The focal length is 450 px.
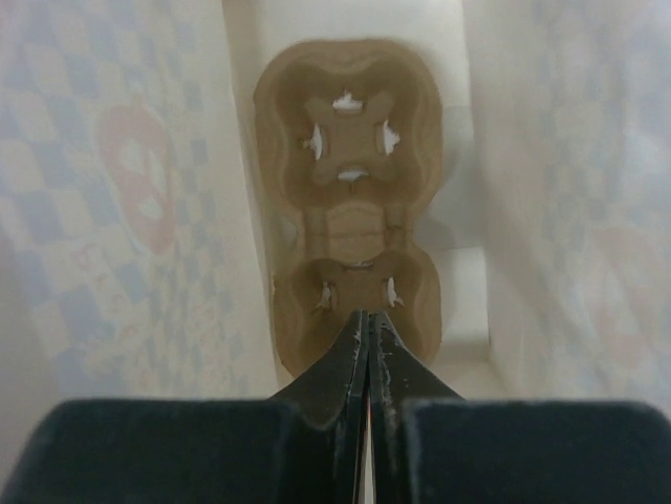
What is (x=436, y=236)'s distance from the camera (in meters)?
0.318

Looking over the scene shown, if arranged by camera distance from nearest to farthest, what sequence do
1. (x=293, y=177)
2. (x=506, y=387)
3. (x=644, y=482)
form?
(x=644, y=482), (x=293, y=177), (x=506, y=387)

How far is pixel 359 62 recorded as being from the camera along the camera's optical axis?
26.3cm

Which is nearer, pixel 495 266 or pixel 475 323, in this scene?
pixel 495 266

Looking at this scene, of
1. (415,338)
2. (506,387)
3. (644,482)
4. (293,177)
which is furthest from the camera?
(506,387)

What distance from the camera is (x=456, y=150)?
0.304 m

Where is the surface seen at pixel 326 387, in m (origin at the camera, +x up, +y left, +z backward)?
(-0.025, 0.001, -0.083)

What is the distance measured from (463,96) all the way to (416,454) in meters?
0.300

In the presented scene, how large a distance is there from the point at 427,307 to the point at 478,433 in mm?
264

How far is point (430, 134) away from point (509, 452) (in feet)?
0.889

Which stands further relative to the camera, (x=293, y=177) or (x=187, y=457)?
(x=293, y=177)

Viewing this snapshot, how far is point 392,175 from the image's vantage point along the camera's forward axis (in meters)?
0.292

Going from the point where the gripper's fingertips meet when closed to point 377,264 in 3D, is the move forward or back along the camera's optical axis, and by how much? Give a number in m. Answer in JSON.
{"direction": "forward", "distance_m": 0.150}

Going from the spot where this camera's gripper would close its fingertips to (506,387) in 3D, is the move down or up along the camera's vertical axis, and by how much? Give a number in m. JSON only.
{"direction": "down", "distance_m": 0.079}

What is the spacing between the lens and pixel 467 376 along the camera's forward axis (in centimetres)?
34.1

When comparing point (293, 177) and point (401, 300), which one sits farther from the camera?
point (401, 300)

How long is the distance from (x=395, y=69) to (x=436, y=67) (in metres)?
0.043

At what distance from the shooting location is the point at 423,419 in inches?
1.25

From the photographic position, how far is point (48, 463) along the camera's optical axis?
0.106ft

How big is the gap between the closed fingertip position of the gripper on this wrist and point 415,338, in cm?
15.8

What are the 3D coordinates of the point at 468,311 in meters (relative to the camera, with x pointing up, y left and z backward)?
(-0.044, -0.099, -0.330)

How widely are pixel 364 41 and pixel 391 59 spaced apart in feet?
0.062

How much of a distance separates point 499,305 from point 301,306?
0.137 meters

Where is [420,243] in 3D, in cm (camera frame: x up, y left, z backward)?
(0.6, -6.1, -32.0)

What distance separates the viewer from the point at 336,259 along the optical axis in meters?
0.294

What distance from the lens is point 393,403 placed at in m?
0.073

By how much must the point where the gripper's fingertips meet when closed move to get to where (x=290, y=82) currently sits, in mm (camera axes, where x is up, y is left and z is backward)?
(117, 37, -115)
